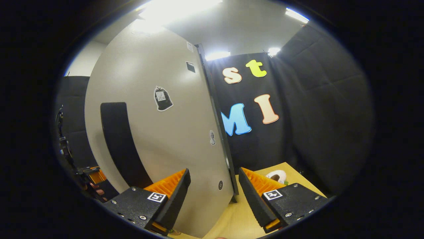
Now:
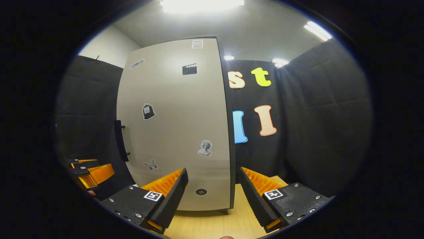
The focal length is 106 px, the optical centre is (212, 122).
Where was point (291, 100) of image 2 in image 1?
[288, 86]
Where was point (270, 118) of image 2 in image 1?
[270, 106]
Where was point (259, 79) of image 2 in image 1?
[255, 71]
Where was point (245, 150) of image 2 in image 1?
[251, 140]
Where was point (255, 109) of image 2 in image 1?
[255, 100]
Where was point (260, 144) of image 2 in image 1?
[264, 132]
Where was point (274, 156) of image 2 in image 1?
[280, 143]
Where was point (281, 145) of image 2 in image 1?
[286, 131]
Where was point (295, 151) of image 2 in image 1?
[300, 136]
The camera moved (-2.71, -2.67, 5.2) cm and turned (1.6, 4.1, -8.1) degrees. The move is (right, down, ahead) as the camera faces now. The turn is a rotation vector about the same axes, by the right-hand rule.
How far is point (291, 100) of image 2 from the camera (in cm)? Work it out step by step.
Match in image 1: (288, 86)
Lens distortion: too large to triangulate
Depth ≈ 78.5 cm
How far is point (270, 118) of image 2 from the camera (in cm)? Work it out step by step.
Match in image 1: (270, 106)
Lens distortion: too large to triangulate
Depth ≈ 85.2 cm
